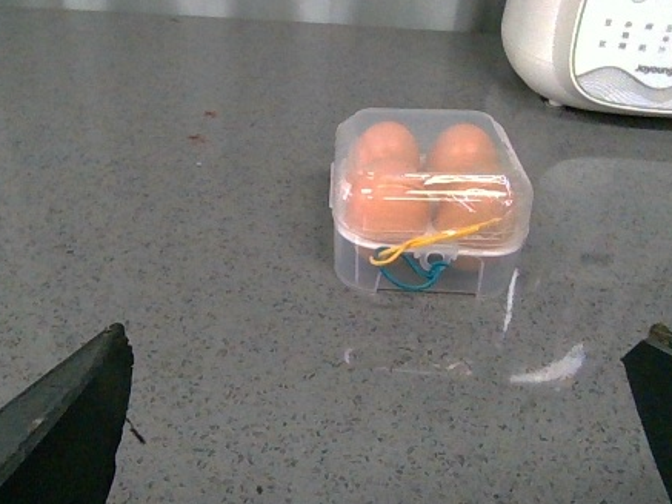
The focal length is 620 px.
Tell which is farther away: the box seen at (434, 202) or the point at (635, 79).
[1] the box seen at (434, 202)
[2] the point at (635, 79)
[2]
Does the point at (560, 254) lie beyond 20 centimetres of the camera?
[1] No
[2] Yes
[2]
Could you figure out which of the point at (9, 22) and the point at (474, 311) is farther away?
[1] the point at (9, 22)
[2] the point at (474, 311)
[1]
